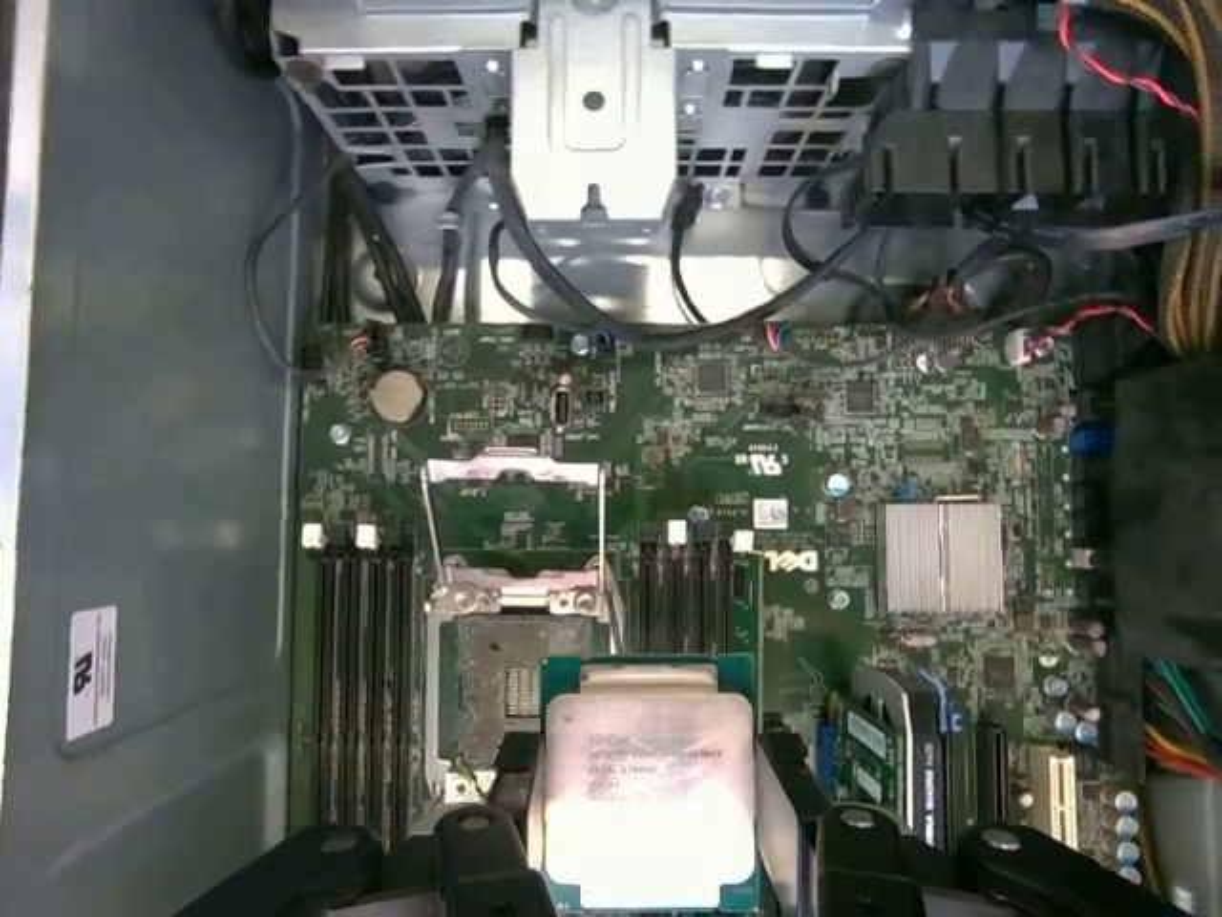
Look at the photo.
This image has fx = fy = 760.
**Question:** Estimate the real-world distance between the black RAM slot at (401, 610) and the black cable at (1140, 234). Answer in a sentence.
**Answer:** It comes to 27.1 centimetres.

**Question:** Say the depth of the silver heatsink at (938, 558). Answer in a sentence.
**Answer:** The camera is 28.3 centimetres from the silver heatsink at (938, 558).

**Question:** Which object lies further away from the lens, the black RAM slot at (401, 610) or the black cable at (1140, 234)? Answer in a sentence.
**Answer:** That's the black RAM slot.

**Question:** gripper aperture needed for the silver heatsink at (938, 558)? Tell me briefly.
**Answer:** About 4.6 centimetres across.

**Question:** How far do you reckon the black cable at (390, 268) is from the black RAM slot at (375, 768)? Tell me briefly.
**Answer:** Just about 19.9 centimetres.

